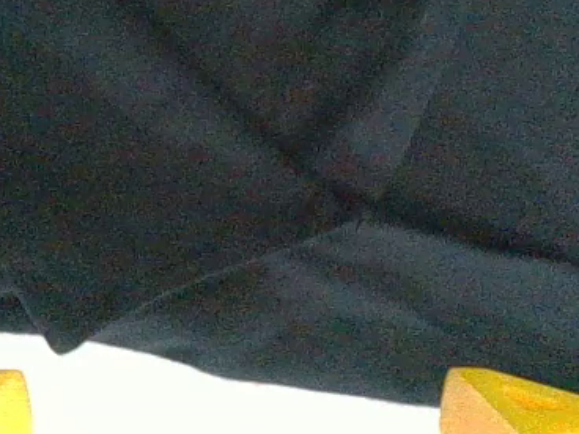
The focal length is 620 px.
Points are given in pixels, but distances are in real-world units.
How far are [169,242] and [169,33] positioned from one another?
0.070 meters

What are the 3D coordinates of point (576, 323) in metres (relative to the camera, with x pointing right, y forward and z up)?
(0.178, 0.412, -0.065)

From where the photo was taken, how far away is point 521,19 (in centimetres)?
27.3

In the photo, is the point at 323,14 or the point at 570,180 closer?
the point at 323,14

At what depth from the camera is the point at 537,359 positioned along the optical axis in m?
0.399

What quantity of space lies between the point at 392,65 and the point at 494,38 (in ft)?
0.213

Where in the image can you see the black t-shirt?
[214,54]

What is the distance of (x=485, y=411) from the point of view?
8.1 centimetres

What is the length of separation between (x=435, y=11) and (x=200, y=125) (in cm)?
10.2

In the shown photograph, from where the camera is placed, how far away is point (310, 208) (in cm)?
24.1

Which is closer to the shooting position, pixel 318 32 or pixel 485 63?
pixel 318 32

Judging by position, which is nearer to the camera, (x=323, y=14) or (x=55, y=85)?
(x=55, y=85)

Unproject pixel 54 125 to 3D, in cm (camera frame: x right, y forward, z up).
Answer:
(-7.0, 17.5, 2.7)

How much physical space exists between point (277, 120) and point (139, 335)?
91mm

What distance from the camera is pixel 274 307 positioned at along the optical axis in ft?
0.828

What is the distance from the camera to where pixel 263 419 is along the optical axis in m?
0.292

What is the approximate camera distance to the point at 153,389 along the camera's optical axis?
9.74 inches

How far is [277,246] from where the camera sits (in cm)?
23.4
